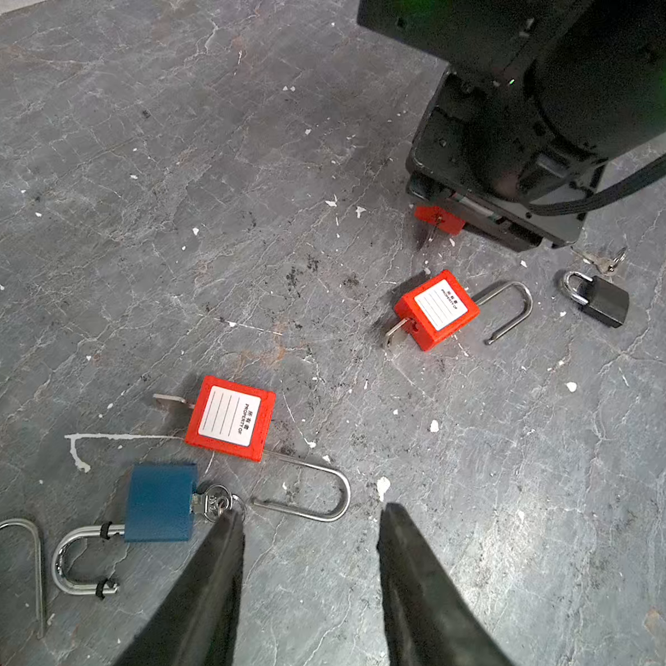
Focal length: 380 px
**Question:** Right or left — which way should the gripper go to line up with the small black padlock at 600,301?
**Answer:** right

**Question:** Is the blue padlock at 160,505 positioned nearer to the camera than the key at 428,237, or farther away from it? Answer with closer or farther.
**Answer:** closer

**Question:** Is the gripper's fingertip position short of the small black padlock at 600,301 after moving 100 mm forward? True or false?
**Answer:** True

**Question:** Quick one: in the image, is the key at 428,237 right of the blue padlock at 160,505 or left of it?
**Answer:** right

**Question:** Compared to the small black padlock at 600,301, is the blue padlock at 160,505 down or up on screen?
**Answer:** down

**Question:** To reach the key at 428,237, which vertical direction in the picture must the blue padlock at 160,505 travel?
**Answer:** up

